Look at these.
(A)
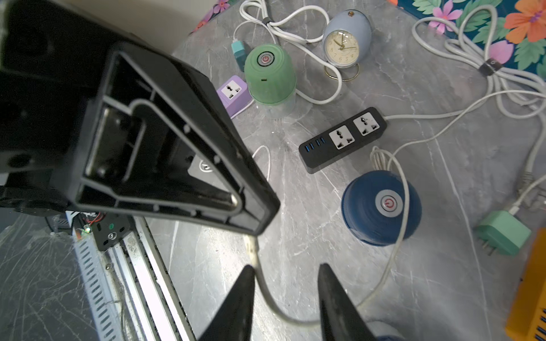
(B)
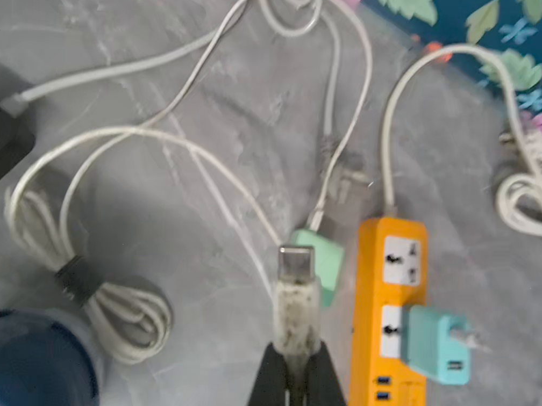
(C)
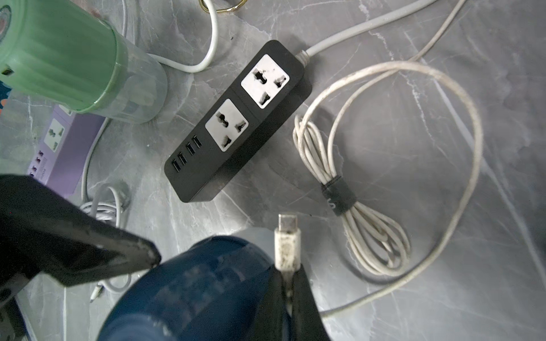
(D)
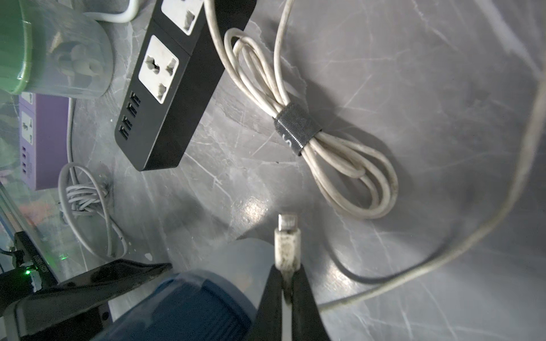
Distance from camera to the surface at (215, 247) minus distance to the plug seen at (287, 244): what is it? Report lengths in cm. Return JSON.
{"estimate_cm": 9.8}
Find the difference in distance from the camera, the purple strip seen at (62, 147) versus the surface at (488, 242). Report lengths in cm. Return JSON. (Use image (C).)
{"estimate_cm": 11.2}
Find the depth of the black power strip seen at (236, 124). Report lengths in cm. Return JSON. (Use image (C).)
{"estimate_cm": 17.0}
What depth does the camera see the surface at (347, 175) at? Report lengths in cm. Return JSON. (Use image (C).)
{"estimate_cm": 16.6}
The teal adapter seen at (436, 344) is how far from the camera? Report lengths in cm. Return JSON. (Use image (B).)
{"estimate_cm": 25.9}
